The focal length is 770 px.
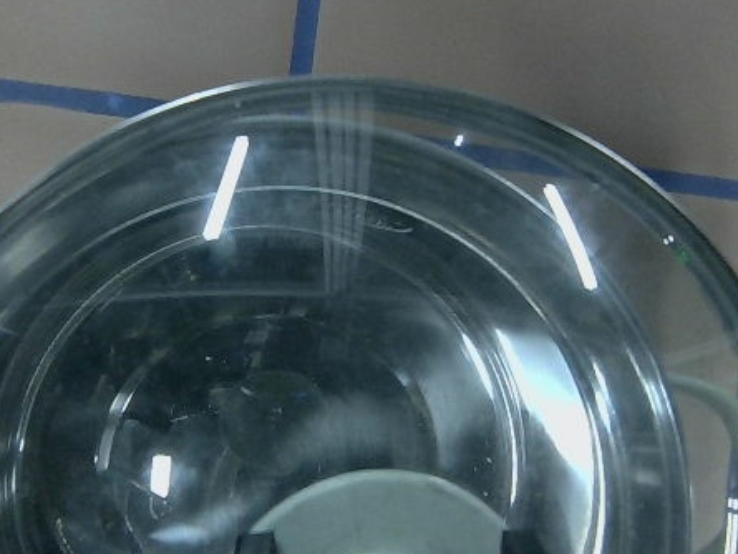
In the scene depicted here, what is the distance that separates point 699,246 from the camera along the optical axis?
219 millimetres

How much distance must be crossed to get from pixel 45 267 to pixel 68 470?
7.7 centimetres

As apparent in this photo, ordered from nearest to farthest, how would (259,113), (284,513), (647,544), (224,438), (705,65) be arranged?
(284,513)
(259,113)
(647,544)
(224,438)
(705,65)

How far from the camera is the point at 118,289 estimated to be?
0.796ft

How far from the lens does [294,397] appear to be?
272mm

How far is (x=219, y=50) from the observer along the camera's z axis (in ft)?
1.10

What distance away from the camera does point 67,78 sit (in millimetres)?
324

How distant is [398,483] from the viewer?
18.5 centimetres

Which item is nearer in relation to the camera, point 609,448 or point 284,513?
point 284,513

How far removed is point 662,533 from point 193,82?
0.830ft

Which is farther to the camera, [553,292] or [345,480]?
[553,292]

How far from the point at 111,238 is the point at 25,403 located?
0.06 metres

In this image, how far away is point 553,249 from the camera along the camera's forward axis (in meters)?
0.24

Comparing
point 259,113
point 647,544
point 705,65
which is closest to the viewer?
point 259,113

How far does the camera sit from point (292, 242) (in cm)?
25.2

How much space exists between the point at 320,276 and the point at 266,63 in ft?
0.41

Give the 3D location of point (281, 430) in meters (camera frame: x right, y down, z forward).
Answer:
(-0.031, 0.055, 0.270)

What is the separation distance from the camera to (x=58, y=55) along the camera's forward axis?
32.3 centimetres

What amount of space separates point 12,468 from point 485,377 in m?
0.16

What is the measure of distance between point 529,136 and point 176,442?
155 mm

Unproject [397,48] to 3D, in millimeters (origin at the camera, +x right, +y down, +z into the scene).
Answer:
(13, -103, 352)

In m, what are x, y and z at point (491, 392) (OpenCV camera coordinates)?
(0.042, 0.039, 0.263)

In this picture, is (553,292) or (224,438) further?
(224,438)
